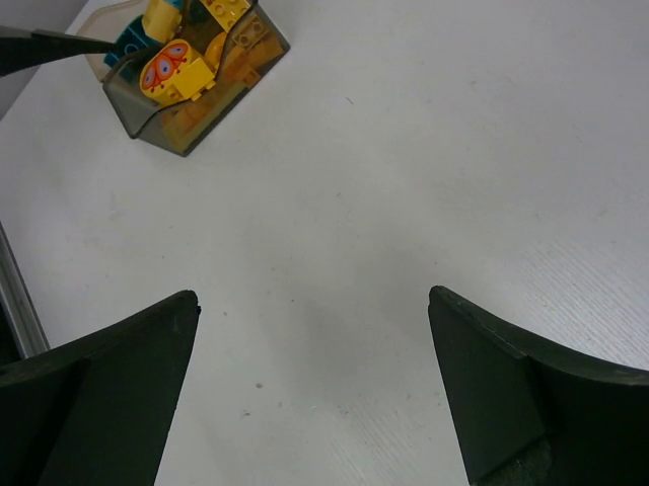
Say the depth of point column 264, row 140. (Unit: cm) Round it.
approximately 37 centimeters
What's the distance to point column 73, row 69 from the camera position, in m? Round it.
approximately 0.51 meters
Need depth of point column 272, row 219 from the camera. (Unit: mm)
approximately 355 millimeters
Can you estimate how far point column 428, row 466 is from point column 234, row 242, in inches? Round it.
approximately 9 inches
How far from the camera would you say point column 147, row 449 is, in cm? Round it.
approximately 11 centimeters
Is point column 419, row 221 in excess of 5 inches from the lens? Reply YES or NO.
YES
